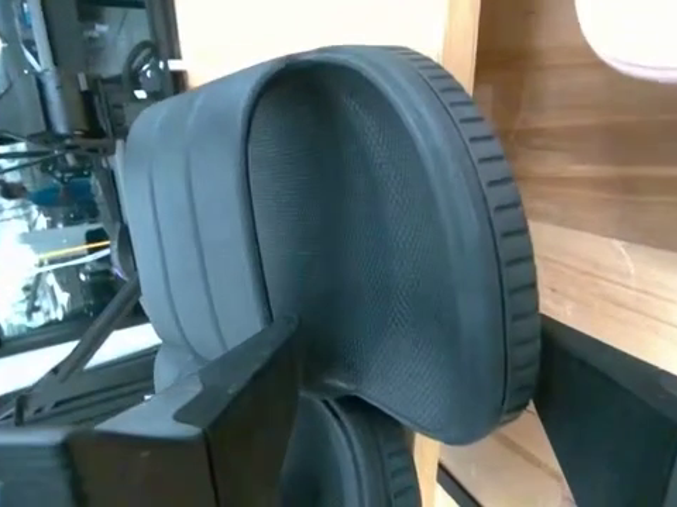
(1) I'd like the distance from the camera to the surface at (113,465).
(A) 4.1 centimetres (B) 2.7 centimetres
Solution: (A) 4.1 centimetres
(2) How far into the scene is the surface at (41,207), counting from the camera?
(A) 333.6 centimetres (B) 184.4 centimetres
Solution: (A) 333.6 centimetres
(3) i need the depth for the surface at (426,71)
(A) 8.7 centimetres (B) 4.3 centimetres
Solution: (A) 8.7 centimetres
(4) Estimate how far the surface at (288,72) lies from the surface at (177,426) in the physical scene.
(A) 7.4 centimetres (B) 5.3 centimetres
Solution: (A) 7.4 centimetres
